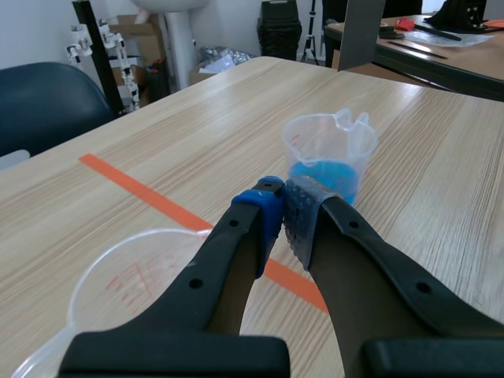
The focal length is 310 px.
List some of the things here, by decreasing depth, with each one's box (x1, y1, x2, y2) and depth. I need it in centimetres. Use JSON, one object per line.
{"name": "black tripod", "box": [300, 0, 320, 65], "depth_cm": 229.5}
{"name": "black trash bin", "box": [258, 0, 302, 61], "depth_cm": 217.9}
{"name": "cardboard box", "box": [109, 15, 165, 67], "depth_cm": 216.1}
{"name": "red object", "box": [395, 18, 415, 32], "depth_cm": 97.1}
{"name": "dark blue chair", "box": [0, 62, 115, 156], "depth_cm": 58.5}
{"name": "clear plastic measuring cup", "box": [283, 108, 378, 204], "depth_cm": 36.6}
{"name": "blue liquid", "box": [289, 161, 358, 205], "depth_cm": 31.0}
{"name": "orange tape strip", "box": [80, 154, 328, 313], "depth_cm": 29.1}
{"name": "clear plastic measuring cup", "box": [11, 229, 210, 378], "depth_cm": 20.9}

